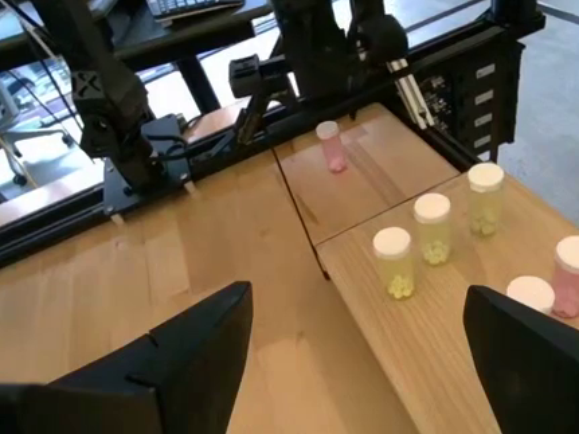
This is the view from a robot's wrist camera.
Find the distance between pixel [75, 191] and the camera.
1) 699 mm
2) 328 mm
1
Which has more distance from the camera: pixel [547, 187] or pixel [442, 298]?
1) pixel [547, 187]
2) pixel [442, 298]
1
Find the depth of pixel [71, 55].
1) 126 mm
2) 488 mm
3) 64 mm
4) 248 mm
2
Judge whether pixel [556, 308] lies more than 590 mm away from the camera.
1) No
2) Yes
1
how far away is pixel [442, 298] from pixel [75, 191]
1) 318 mm
2) 590 mm
3) 1096 mm
4) 171 mm
2
For the log: distance between pixel [71, 55] and pixel [539, 191]?
1) 2458 mm
2) 1551 mm
2
Compute the norm of the vector from pixel [556, 308] to pixel [547, 187].
1) 1460 mm
2) 2684 mm
1
Depth reading at pixel [539, 191]?
1) 2881 mm
2) 1527 mm
3) 5434 mm
2
